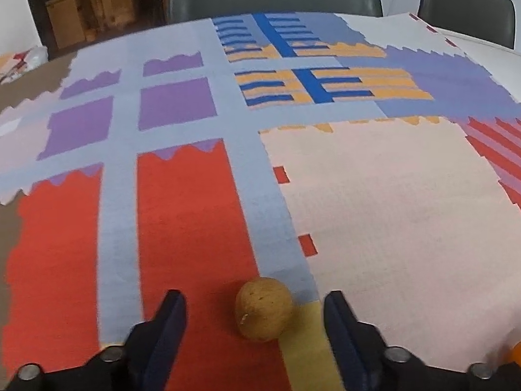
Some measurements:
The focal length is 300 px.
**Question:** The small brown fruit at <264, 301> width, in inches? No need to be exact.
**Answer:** The small brown fruit at <264, 301>: about 1 in.

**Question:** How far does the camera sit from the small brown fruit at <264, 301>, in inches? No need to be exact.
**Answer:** About 5 in from the camera.

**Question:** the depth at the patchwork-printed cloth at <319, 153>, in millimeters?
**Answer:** It's about 195 mm away.

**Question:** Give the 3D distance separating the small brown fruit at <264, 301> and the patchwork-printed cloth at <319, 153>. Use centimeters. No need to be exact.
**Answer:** My estimate is 12 cm.

